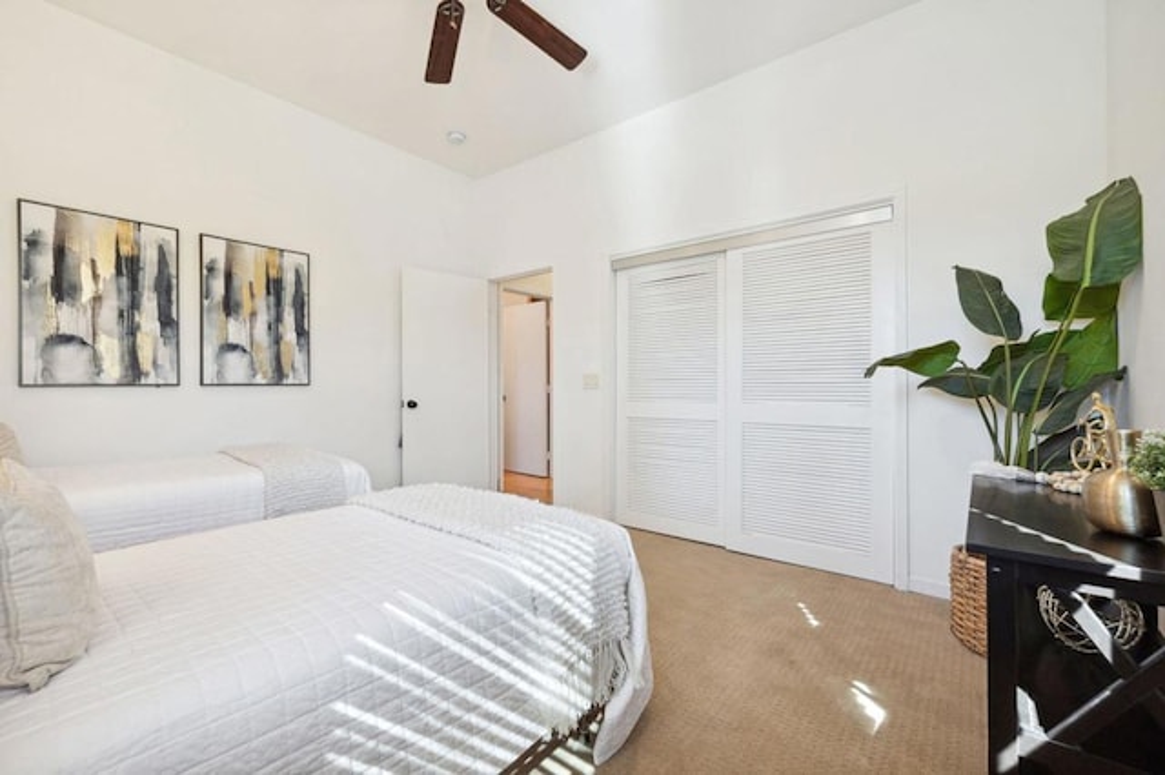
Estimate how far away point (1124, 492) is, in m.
1.023
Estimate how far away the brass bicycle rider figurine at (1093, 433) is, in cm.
125.8
